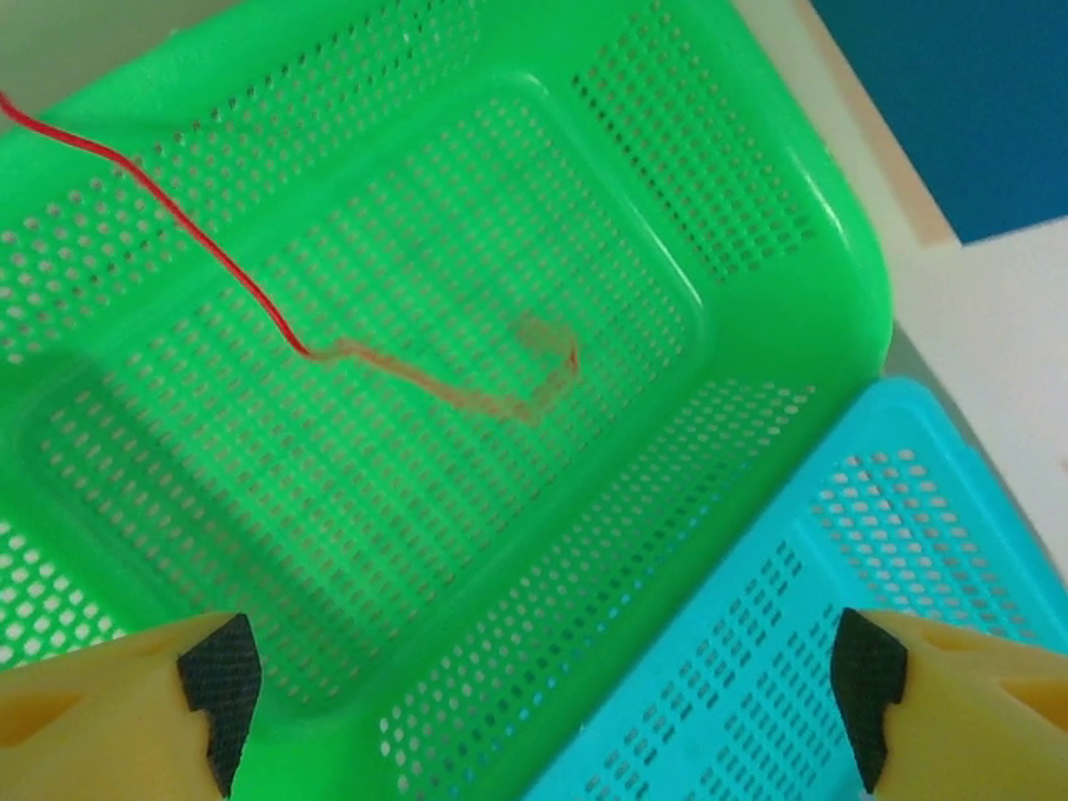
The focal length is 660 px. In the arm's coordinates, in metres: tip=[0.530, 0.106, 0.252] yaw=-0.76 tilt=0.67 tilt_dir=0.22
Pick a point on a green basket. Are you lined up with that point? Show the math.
Green basket: pixel (785, 251)
Going straight down, the gripper lands at: (348, 520)
Error right in the image ~ 0.194 m
Error up in the image ~ 0.125 m
Image right, in the arm's axes = (cos(yaw), sin(yaw)) = (cos(-0.76), sin(-0.76)) = (0.725, -0.689)
Image up, in the arm's axes = (-sin(yaw), cos(yaw)) = (0.689, 0.725)
Move = error right * image right + error up * image up = 0.194 * (0.725, -0.689) + 0.125 * (0.689, 0.725) = (0.227, -0.043) m
New position = tip + move = (0.530, 0.106) + (0.227, -0.043) = (0.757, 0.063) m
Distance to move = sqrt(0.227**2 + (-0.043)**2) = 0.231 m
Lined up (within 0.02 m)? 0.231 >= 0.02, so no
